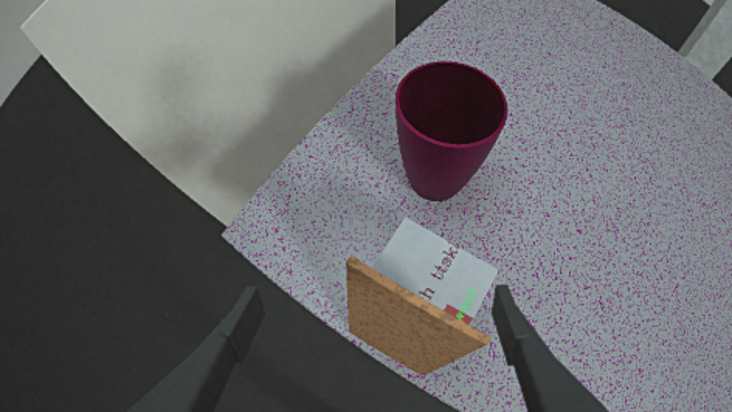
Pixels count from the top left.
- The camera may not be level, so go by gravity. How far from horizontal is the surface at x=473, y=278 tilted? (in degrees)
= 0
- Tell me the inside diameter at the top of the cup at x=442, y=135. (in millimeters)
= 92
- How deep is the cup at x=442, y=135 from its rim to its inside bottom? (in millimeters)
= 139
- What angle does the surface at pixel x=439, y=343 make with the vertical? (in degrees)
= 13
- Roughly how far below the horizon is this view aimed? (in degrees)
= 67
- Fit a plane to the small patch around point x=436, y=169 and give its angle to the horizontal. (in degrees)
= 86
